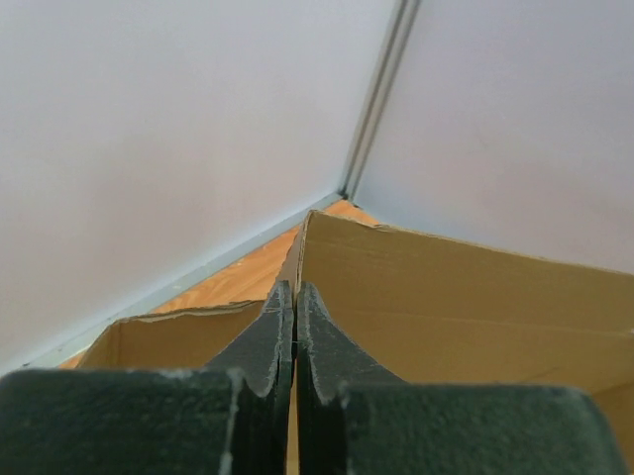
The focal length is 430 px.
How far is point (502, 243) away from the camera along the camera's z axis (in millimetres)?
750

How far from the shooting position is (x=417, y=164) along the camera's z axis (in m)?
0.790

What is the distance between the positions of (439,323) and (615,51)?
1.763 ft

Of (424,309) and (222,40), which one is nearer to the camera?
(424,309)

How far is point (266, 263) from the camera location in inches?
25.87

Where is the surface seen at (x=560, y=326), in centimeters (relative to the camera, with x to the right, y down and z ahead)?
(14.3, 5.2, 25.7)

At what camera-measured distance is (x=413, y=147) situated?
30.71 inches

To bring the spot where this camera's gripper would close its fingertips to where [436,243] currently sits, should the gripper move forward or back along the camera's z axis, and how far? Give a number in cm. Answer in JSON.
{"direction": "forward", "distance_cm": 4.4}

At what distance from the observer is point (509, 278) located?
22.1 cm

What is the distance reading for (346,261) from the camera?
0.606ft

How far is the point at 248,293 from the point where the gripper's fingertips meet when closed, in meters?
0.467

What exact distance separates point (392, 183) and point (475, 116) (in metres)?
0.199

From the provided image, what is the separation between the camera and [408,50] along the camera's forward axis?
0.715 m

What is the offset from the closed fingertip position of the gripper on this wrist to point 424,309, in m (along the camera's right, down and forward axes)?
(0.061, 0.017, 0.067)

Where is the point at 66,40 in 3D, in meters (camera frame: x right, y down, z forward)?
(-0.197, -0.155, 0.327)

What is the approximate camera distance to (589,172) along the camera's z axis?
2.059 ft

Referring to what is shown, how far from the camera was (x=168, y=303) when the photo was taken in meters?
0.556

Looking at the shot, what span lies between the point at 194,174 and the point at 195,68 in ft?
0.433

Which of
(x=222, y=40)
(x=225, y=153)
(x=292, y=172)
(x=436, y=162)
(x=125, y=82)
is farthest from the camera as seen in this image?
(x=436, y=162)

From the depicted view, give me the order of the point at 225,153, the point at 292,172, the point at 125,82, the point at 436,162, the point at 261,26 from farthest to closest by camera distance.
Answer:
the point at 436,162 > the point at 292,172 > the point at 225,153 > the point at 261,26 > the point at 125,82

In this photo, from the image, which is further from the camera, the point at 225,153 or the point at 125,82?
the point at 225,153

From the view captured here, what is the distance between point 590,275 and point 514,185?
50.1 cm

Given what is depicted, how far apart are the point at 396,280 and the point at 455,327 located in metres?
0.056

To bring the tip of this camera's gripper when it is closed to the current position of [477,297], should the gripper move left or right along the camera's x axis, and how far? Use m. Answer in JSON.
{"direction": "right", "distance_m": 0.090}

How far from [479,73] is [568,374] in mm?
512

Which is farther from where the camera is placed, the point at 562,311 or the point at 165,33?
the point at 165,33

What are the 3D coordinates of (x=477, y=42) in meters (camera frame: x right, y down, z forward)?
(0.239, -0.291, 0.647)
